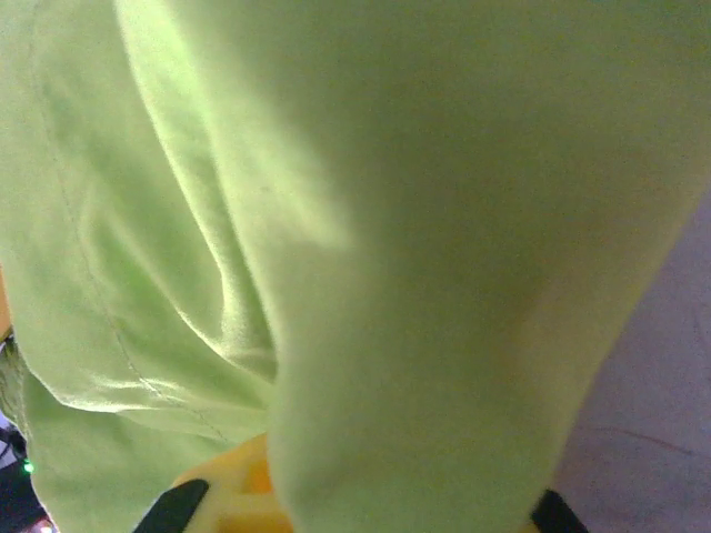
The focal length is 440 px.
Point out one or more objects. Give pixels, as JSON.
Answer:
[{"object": "green cloth", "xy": [422, 255]}]

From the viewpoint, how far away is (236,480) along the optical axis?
0.07 metres

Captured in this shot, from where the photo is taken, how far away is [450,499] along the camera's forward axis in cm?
5.9
